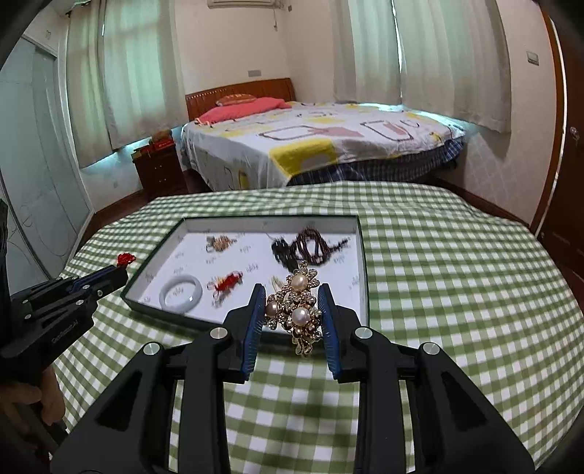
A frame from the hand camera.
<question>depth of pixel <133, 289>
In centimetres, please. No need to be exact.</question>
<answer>28</answer>
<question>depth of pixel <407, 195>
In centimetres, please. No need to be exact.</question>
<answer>49</answer>
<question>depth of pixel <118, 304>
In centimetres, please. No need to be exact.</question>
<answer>28</answer>
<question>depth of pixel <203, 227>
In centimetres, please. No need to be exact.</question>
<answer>41</answer>
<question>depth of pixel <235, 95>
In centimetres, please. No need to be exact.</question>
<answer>196</answer>
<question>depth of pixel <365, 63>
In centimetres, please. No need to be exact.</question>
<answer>143</answer>
